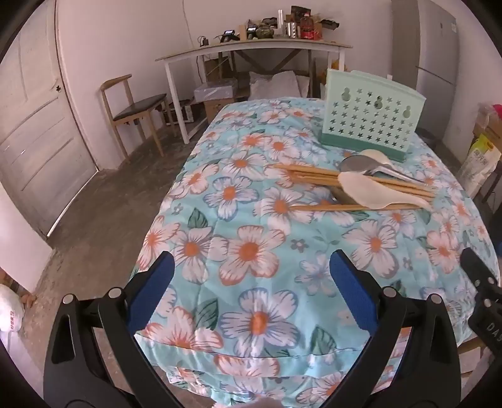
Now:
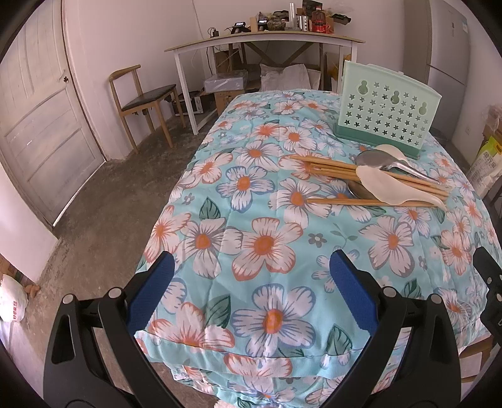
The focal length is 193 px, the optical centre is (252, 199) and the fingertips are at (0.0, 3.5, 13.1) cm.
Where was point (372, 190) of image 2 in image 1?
[354, 195]
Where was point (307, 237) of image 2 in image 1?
[289, 243]
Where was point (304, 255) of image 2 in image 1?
[287, 260]
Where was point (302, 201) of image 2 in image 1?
[285, 209]
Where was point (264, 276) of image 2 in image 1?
[249, 281]
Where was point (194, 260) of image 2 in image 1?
[183, 267]
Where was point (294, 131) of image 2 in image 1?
[279, 141]
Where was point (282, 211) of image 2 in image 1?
[266, 218]
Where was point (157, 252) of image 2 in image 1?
[150, 259]
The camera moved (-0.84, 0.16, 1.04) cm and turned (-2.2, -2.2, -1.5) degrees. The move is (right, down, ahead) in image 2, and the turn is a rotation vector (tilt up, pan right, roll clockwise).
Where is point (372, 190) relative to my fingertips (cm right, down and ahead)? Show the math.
In image 1: (354, 195)
Lens distortion: too large to triangulate
Depth ≈ 19.1 cm
Right of the camera ≈ 13.8 cm
Down from the camera ≈ -1.1 cm
From the fingertips = (right, down, depth) − fingertips = (13.8, -1.1, 19.1) − (0.0, 3.5, 13.1) = (13.8, -4.6, 6.0) cm
Between the fingers? no
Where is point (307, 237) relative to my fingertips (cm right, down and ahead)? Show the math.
In image 1: (289, 243)
Lens distortion: small
Corrected for the turn = (289, 243) rotated by (2.2, 2.2, 1.5) degrees = (295, 237)
Parallax in x = 295 − 307 = -12 px
Pixels from centre = 295 − 252 = 43 px
Depth = (focal length × move right − pixels from centre × move ahead) / parallax = (193 × (-0.84) − 43 × 1.04) / (-12) = (-162.12 − 44.72) / (-12) = -206.84 / (-12) = 17.2 cm
Right of the camera ≈ 5.1 cm
Down from the camera ≈ 3.5 cm
From the fingertips = (right, down, depth) − fingertips = (5.1, 3.5, 17.2) − (0.0, 3.5, 13.1) = (5.1, 0.0, 4.1) cm
Between the fingers? no
